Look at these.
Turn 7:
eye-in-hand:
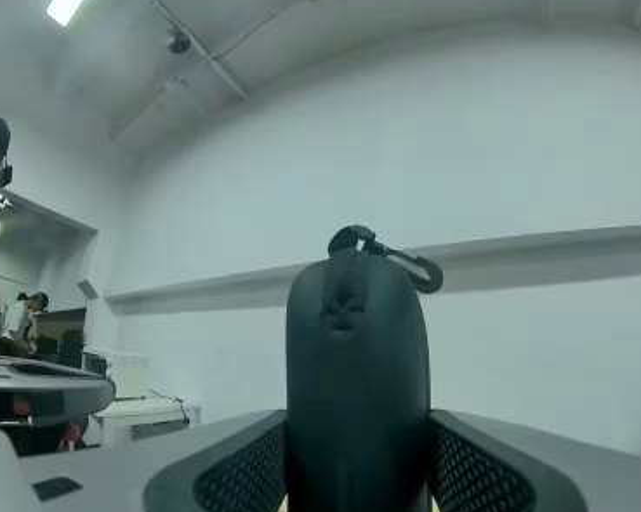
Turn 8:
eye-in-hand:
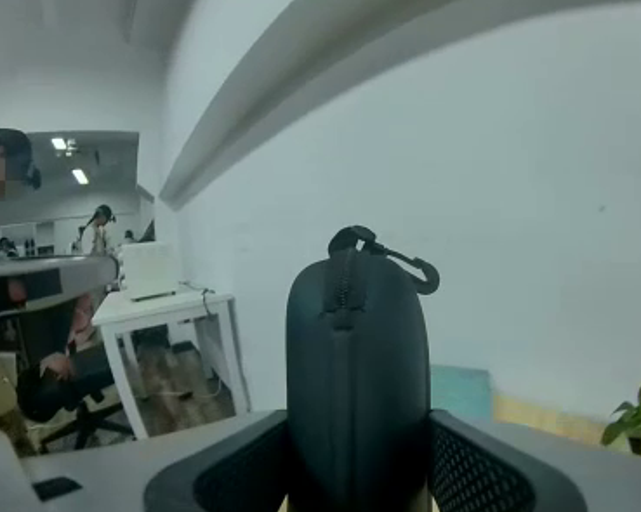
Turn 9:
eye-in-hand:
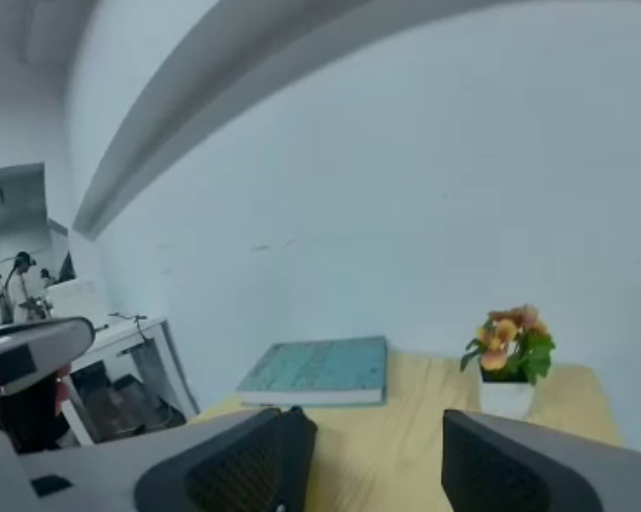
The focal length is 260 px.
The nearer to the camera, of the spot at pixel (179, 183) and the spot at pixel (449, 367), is the spot at pixel (449, 367).
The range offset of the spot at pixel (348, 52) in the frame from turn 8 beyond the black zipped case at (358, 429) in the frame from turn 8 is 0.46 m.
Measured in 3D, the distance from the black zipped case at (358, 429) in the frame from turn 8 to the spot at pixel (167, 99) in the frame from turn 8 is 2.45 m.
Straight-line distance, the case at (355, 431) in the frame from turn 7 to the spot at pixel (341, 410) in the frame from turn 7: 0.01 m.
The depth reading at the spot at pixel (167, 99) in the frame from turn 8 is 1.80 m.
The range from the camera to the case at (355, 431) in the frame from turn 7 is 0.09 m.
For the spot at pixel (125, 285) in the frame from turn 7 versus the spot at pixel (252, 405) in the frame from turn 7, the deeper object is the spot at pixel (125, 285) in the frame from turn 7.
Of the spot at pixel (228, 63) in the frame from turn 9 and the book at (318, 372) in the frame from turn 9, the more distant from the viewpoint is the spot at pixel (228, 63) in the frame from turn 9.
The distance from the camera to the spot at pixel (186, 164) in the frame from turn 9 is 0.83 m.
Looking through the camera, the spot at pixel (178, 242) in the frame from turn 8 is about 2.43 m away.
